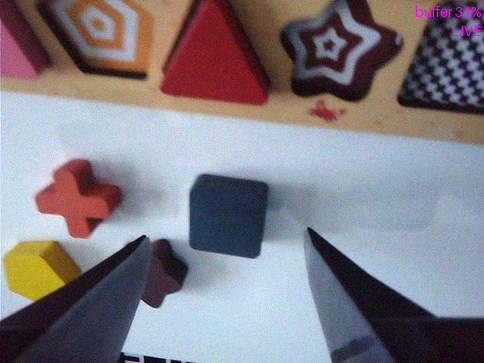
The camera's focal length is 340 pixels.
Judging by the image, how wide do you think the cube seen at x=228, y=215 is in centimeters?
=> 3.2cm
